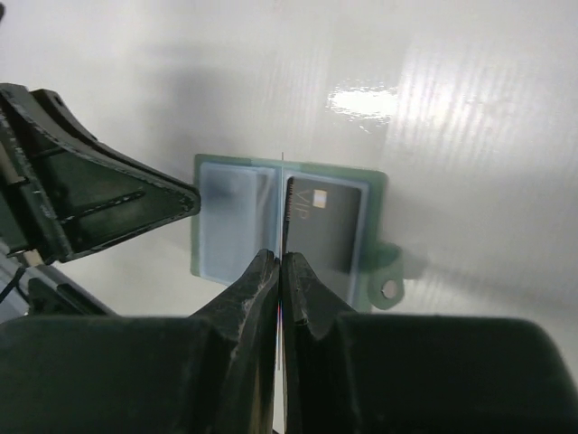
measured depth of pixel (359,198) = 8 inches
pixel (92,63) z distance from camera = 13 inches
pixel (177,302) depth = 13 inches
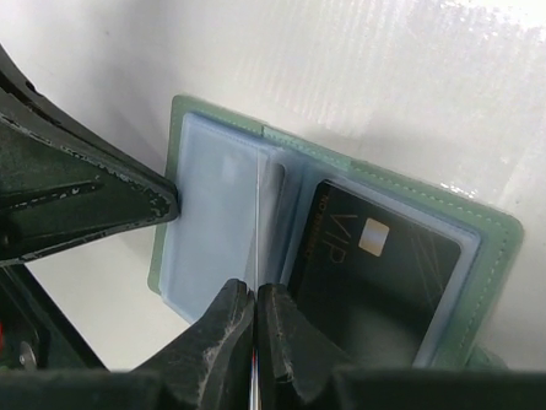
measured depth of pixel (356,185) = 6 inches
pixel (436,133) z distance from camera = 6 inches
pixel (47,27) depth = 11 inches
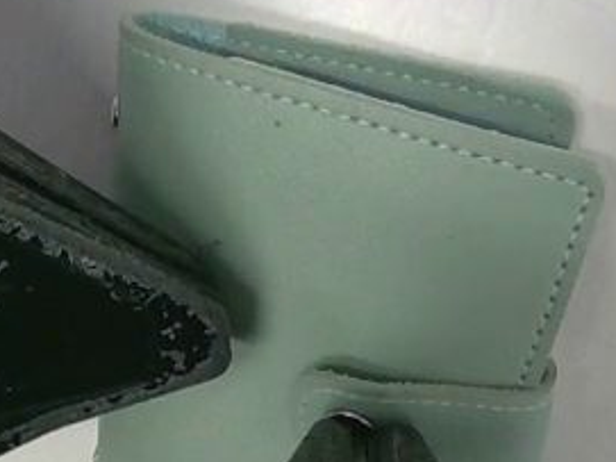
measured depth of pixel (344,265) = 5 inches
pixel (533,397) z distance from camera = 6 inches
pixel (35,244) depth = 5 inches
